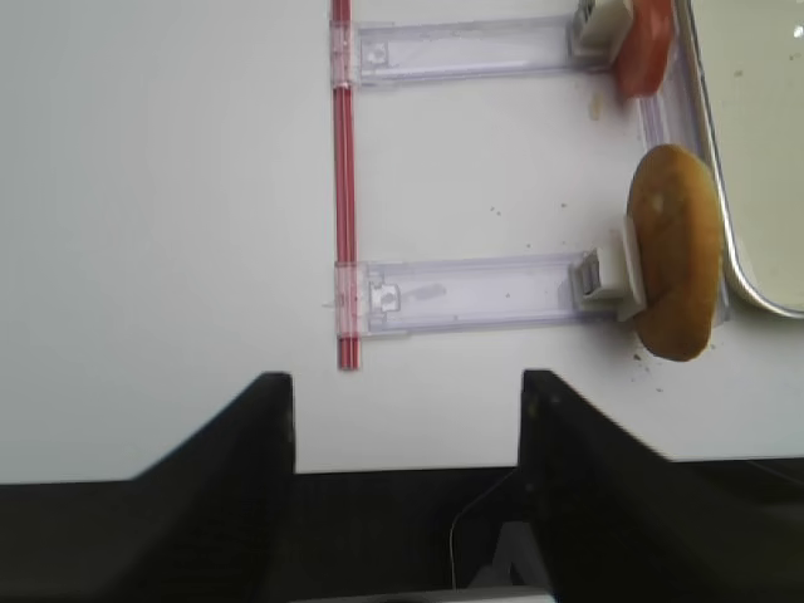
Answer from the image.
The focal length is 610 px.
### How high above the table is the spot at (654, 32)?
~2 inches

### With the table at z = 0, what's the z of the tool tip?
~7 inches

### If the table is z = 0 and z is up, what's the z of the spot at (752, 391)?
~0 inches

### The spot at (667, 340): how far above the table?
~2 inches

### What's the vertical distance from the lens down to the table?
~12 inches

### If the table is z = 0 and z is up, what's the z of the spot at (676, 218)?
~3 inches

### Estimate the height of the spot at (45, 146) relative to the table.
~0 inches

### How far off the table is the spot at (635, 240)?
~2 inches

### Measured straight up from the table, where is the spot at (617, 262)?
~2 inches

